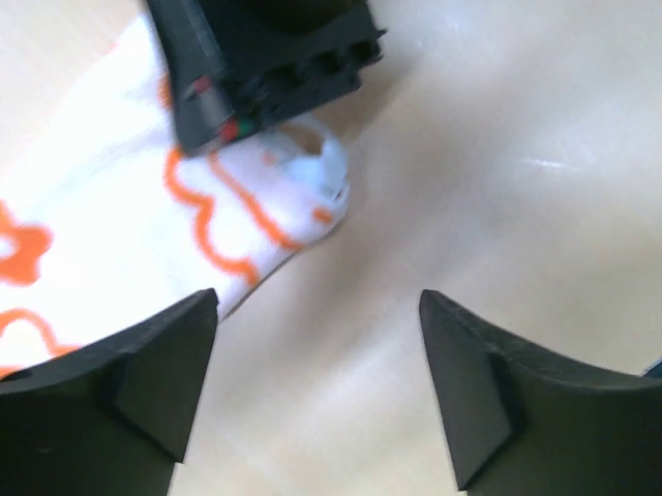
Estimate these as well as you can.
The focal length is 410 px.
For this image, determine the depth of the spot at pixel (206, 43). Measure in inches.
Depth: 4.6 in.
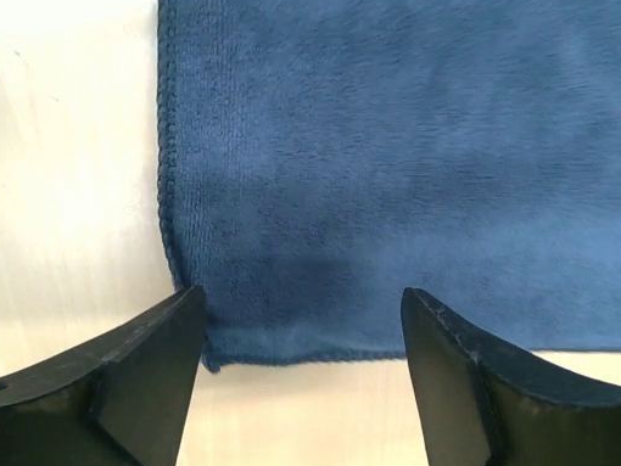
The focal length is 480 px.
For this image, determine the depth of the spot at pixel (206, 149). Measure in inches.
Depth: 6.1 in.
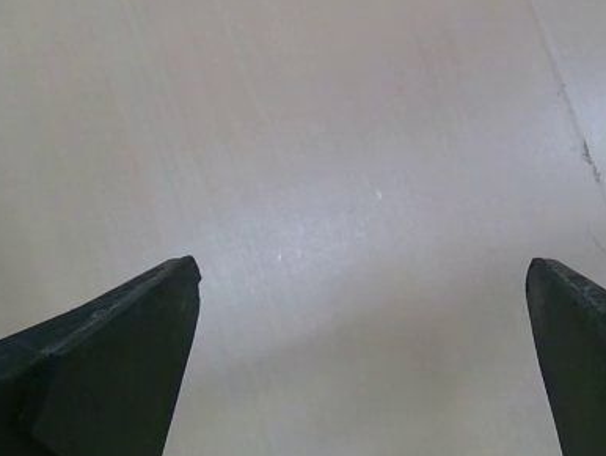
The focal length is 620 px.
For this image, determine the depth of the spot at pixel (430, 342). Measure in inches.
Depth: 10.8 in.
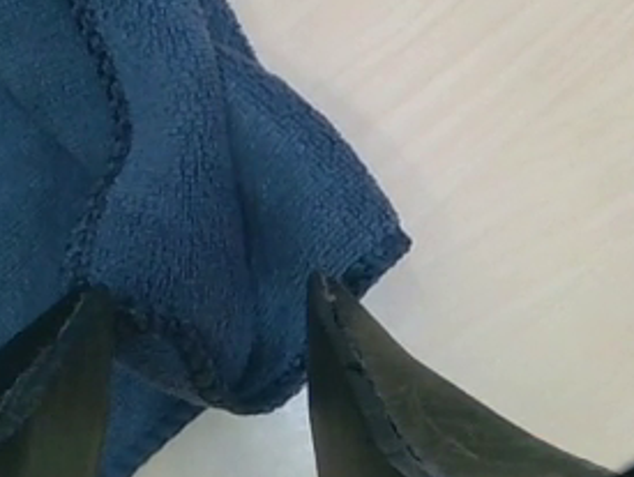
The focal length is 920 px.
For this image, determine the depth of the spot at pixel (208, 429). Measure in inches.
Depth: 7.8 in.
